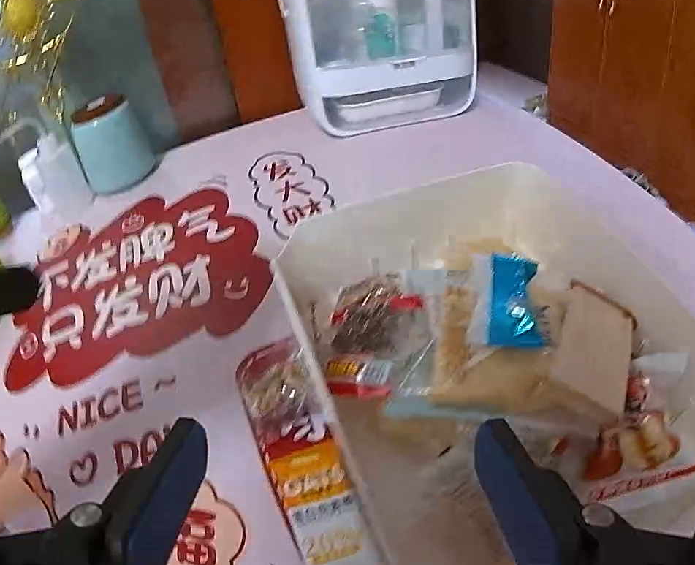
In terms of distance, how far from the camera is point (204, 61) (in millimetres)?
646

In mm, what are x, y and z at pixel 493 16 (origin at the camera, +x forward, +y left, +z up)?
(2712, -1063, 1947)

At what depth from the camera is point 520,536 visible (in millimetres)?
78

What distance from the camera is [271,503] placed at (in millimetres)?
268

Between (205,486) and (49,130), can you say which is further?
(49,130)

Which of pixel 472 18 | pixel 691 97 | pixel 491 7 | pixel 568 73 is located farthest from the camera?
pixel 491 7

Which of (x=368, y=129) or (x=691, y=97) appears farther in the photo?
(x=691, y=97)

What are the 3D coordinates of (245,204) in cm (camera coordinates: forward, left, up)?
(52.2, 12.2, 9.5)

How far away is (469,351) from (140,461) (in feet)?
0.83

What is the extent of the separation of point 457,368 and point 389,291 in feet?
0.34

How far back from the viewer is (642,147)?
158.9 centimetres

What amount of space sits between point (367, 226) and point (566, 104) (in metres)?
2.10

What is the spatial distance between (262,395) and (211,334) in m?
0.11

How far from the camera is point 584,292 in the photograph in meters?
0.29

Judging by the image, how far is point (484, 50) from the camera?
114.99 inches

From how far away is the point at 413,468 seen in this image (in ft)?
0.84

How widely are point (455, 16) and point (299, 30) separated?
0.21 m

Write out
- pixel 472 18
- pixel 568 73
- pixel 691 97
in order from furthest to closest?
1. pixel 568 73
2. pixel 691 97
3. pixel 472 18

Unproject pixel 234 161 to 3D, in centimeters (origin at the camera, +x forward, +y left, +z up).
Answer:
(60.9, 16.0, 17.5)

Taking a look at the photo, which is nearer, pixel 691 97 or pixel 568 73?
pixel 691 97

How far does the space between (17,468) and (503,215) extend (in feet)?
1.65

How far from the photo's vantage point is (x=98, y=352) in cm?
37.9

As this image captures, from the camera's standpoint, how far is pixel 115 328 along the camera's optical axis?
0.40m
